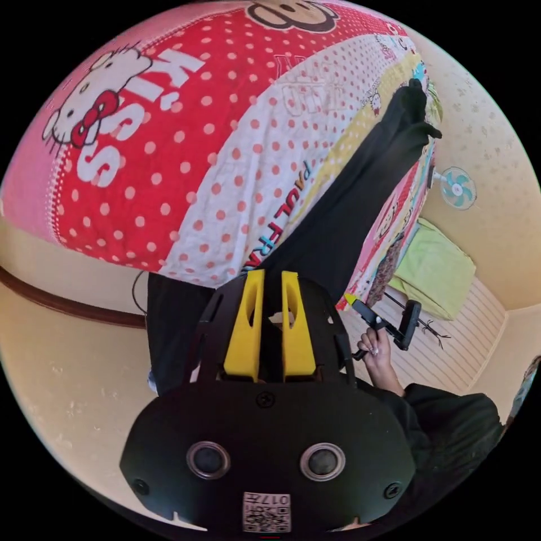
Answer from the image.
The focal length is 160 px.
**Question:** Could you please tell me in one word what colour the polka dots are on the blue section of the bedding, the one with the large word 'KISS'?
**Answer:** Pink (the section is red, not blue)

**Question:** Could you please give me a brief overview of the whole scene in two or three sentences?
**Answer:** This is a wide fisheye view of an indoor room, with a black gripper with yellow jaws in the foreground. Colourful cartoon-print bedding fills much of the upper part, with a long black piece of fabric lying along it. On the right, a hand holds a black device, with pale walls and a small fan beyond it.

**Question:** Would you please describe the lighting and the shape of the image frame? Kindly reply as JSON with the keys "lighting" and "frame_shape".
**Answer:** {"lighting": "bright indoor light", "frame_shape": "circular fisheye view with black corners"}

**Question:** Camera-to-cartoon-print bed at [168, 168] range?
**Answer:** about 79 millimetres

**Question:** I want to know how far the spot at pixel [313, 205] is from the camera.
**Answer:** about 192 millimetres

